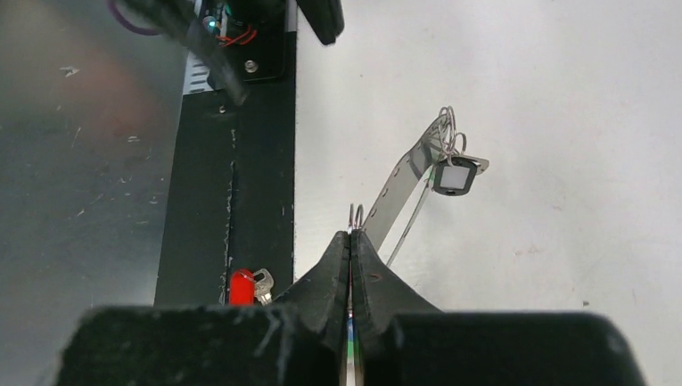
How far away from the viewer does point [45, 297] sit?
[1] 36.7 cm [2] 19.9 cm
[1]
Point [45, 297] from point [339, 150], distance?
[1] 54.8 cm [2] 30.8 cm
[2]
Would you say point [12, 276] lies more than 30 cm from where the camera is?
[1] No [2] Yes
[2]
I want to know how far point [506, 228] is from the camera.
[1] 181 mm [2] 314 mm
[2]
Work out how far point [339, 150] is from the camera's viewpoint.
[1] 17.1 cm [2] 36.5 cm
[2]
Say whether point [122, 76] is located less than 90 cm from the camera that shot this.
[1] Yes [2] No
[1]
